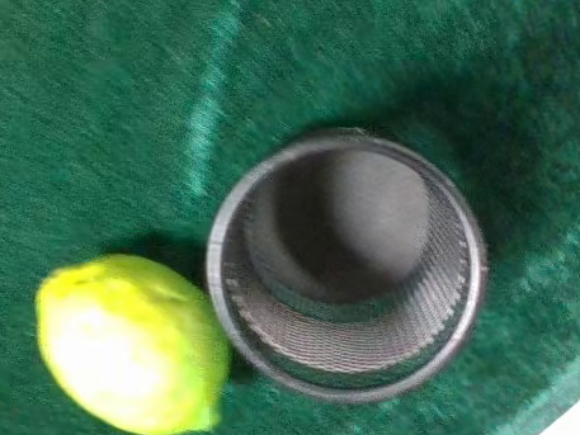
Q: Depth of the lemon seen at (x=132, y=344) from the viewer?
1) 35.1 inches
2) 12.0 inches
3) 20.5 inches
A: 2
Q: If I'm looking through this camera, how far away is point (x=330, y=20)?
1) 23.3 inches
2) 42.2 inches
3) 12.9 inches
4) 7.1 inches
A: 3
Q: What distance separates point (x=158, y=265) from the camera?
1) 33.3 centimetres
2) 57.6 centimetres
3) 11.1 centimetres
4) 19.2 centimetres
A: 1
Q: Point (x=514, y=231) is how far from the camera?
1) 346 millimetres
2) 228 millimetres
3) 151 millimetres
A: 1
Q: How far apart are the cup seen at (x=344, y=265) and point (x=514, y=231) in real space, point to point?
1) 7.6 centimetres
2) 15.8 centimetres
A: 1
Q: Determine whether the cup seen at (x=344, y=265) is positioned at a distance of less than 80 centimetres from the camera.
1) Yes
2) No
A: 1
